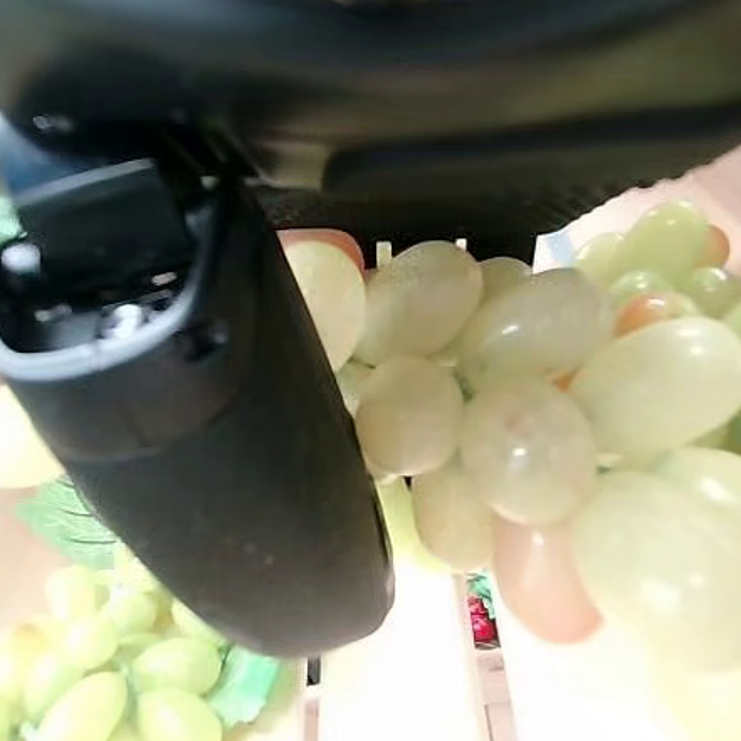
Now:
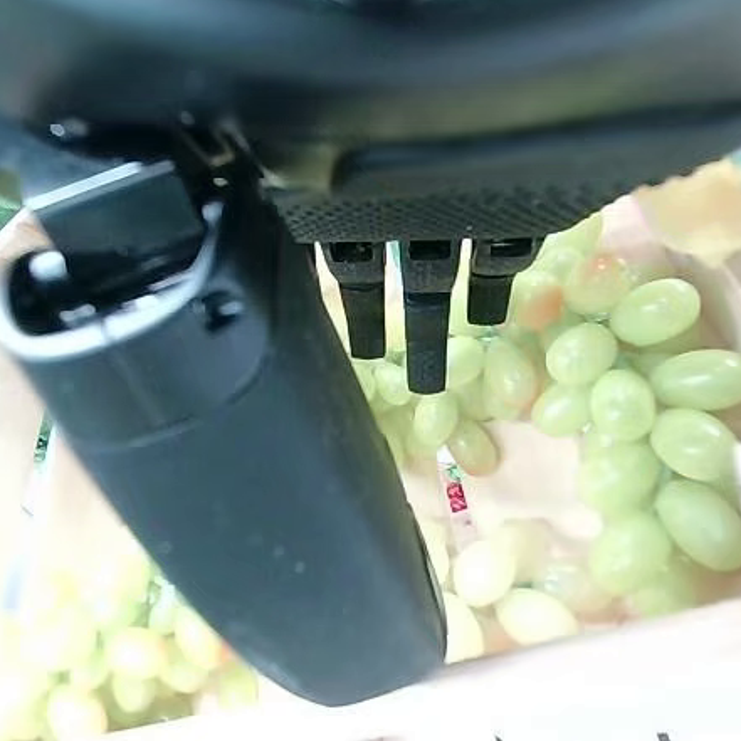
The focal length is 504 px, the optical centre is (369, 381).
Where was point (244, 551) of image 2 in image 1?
moved
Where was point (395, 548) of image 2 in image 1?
on the gripper
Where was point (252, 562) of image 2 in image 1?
moved
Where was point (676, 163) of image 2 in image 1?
on the gripper
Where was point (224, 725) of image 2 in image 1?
out of view
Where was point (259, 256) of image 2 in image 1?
on the gripper
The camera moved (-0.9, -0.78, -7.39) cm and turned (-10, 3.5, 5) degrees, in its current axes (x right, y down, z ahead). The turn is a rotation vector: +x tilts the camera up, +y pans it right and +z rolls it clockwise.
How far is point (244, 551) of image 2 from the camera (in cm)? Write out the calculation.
In image 1: it moved, so can't triangulate
Estimated depth ≈ 6.6 cm
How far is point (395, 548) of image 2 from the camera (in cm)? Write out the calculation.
In image 1: it moves with the camera, so can't triangulate
Estimated depth ≈ 7.9 cm
